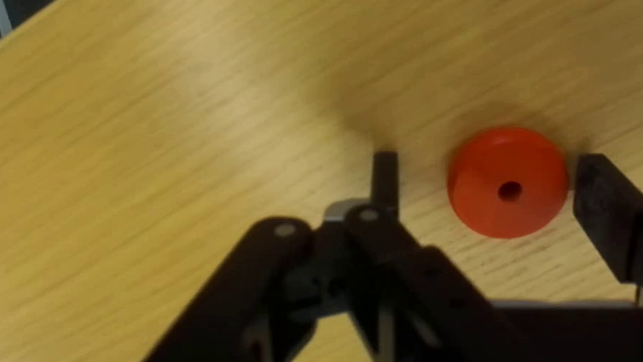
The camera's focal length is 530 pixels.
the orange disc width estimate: 4 cm
